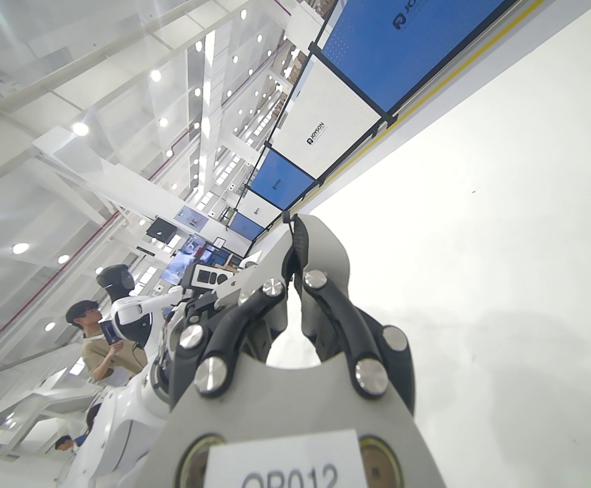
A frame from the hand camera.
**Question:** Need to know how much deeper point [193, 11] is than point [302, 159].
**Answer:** 1.78 m.

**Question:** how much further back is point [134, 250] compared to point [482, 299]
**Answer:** My estimate is 5.98 m.

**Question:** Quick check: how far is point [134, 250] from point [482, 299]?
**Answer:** approx 7.88 m

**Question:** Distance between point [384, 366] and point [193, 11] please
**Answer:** Roughly 7.17 m.

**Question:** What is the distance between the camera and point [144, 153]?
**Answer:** The camera is 5.64 m from point [144, 153].

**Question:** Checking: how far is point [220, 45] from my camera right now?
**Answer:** About 5.32 m from the camera.

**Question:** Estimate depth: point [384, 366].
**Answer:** Depth: 0.07 m.

